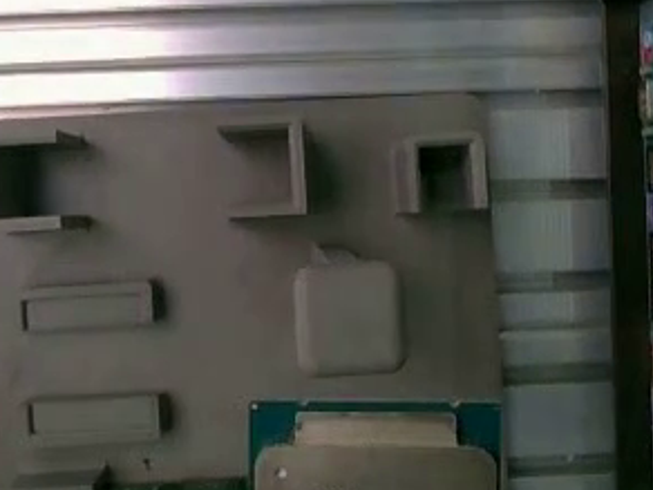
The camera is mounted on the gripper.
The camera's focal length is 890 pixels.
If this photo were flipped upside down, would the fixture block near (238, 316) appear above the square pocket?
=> yes
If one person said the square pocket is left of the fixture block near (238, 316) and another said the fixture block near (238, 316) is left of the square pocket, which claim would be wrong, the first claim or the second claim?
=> the first claim
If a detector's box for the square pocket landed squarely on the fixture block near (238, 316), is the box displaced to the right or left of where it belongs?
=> left
